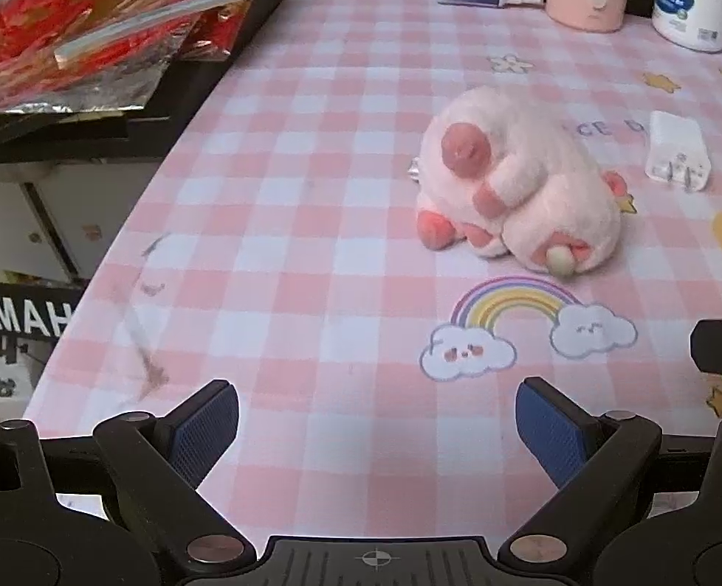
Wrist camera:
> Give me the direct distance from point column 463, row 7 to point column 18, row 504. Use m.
Around 0.608 metres.
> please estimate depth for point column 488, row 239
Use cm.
Point column 488, row 239 sits about 27.2 centimetres away.
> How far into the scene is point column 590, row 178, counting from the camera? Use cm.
It's 24.5 centimetres away.
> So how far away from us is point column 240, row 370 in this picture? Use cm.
Roughly 24.9 centimetres from the viewpoint.
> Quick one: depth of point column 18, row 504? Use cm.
6.5 centimetres.
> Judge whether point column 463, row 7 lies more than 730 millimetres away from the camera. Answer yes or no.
No.
